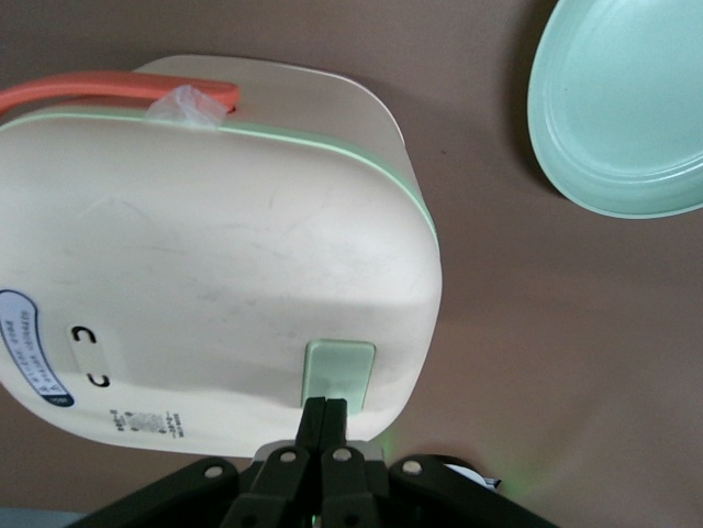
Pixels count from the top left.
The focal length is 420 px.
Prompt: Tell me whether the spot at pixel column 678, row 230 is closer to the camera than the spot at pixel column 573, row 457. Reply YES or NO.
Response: YES.

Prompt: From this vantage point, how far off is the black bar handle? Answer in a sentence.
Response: I can't tell, because I don't see any black bar handle.

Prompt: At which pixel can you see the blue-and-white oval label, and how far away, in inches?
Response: column 23, row 349, 6.1 in

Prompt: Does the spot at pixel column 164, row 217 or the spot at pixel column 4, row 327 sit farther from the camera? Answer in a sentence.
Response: Comparing the spot at pixel column 4, row 327 and the spot at pixel column 164, row 217, the more distant object is the spot at pixel column 4, row 327.

